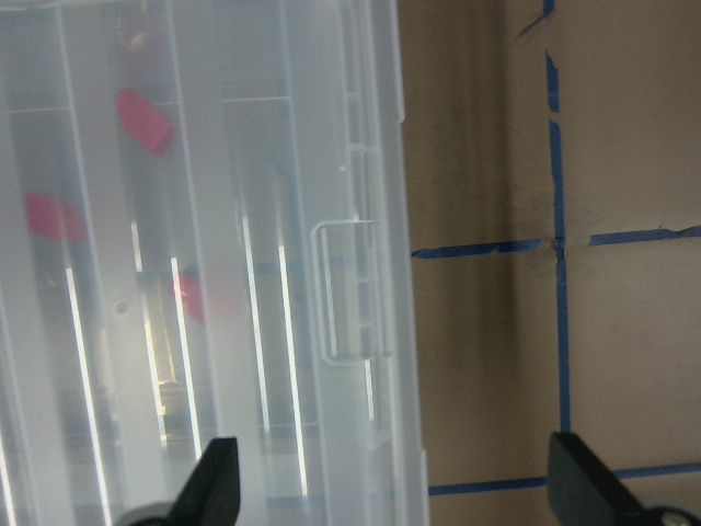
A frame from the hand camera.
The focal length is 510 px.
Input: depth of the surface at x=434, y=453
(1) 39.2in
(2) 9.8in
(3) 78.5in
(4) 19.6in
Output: (4)
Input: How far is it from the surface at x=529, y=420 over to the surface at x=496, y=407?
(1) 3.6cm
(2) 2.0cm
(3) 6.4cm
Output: (1)
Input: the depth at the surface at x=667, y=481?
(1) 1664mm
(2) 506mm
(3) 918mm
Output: (2)
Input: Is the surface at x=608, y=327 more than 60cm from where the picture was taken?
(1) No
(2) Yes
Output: (1)
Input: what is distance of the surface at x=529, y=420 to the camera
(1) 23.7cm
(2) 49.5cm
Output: (2)
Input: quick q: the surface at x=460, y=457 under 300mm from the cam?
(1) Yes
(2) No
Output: (2)
